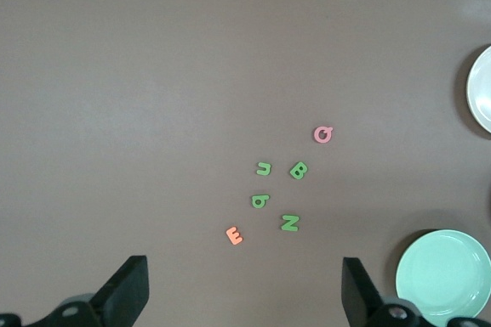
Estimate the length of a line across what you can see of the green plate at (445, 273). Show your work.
Physical span ~ 18.9 cm
Opposite edges: (410, 246), (484, 306)
Apparent span = sqrt((484 - 410)**2 + (306 - 246)**2) = 95 px
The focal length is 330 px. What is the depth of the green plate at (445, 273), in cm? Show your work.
Distance from the camera = focal length * physical span / apparent span = 330 * 18.9 / 95 = 65.7 cm
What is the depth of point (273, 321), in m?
0.65
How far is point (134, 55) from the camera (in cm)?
62.3
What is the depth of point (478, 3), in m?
0.66
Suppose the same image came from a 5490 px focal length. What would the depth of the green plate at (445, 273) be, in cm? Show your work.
Distance from the camera = focal length * physical span / apparent span = 5490 * 18.9 / 95 = 1092.2 cm
